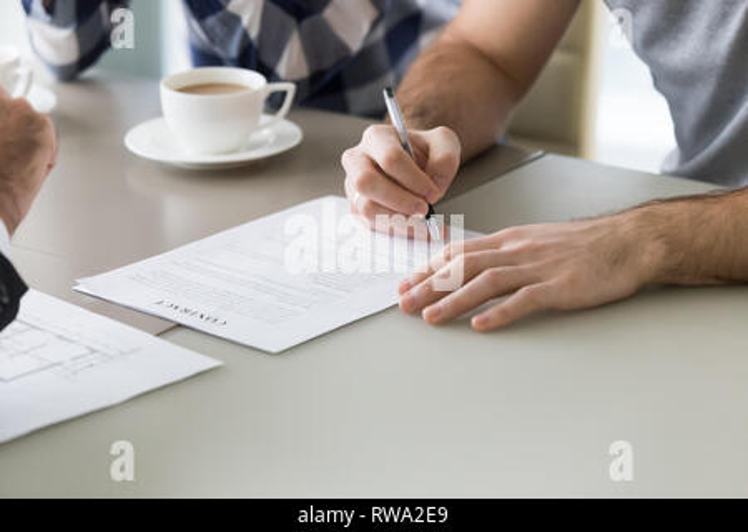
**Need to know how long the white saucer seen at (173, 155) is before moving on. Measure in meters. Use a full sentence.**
At its longest, the white saucer seen at (173, 155) measures roughly 0.15 meters.

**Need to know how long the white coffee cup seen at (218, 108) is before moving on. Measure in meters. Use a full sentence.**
At its longest, the white coffee cup seen at (218, 108) measures roughly 0.11 meters.

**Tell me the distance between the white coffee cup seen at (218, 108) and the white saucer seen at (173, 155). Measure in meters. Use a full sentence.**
The distance of the white coffee cup seen at (218, 108) from the white saucer seen at (173, 155) is about 0.05 meters.

